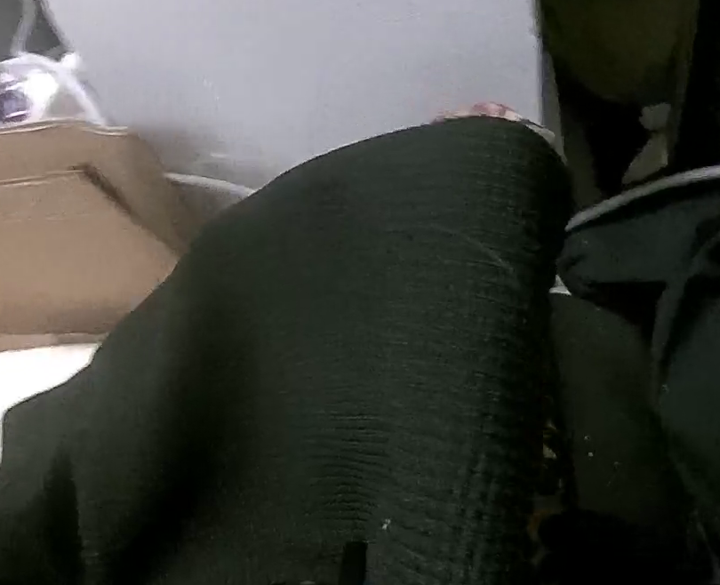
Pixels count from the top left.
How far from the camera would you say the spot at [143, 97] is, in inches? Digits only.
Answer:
12.8
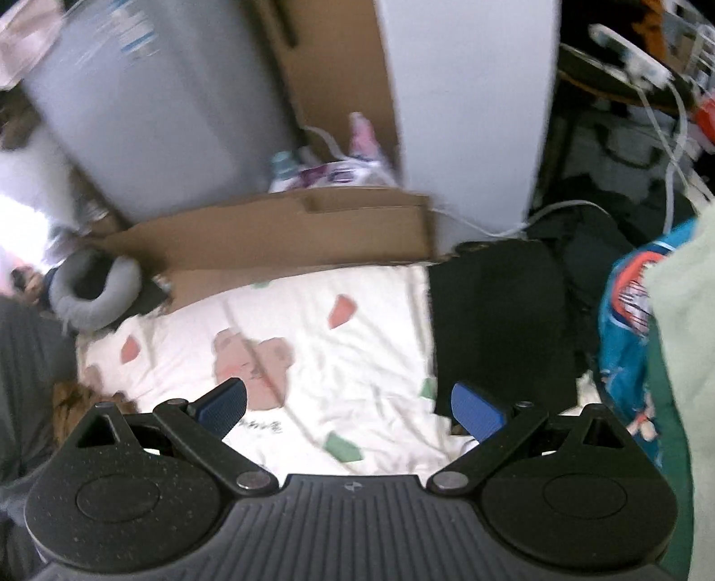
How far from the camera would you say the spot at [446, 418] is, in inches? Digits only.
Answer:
21.0
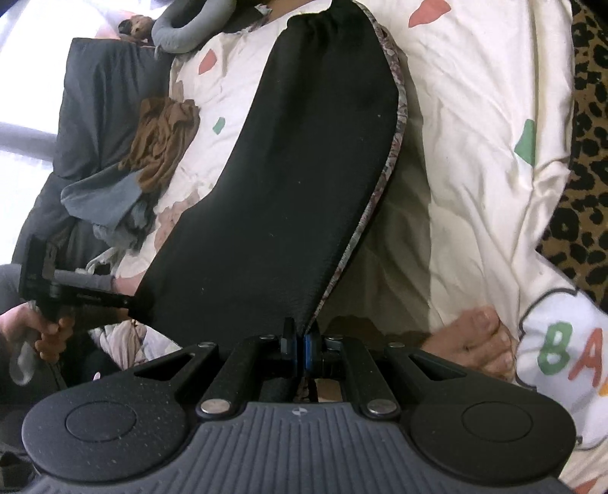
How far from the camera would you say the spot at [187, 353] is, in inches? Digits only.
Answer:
3.2
